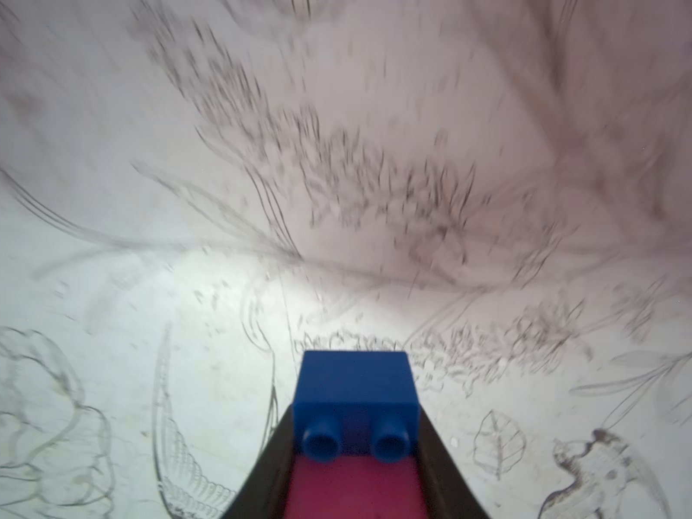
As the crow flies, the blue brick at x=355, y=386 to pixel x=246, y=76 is 0.124 m.
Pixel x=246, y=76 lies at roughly 0.126 m from the camera.
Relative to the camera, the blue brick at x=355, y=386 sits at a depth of 0.078 m.
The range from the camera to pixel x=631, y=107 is 0.135 m.
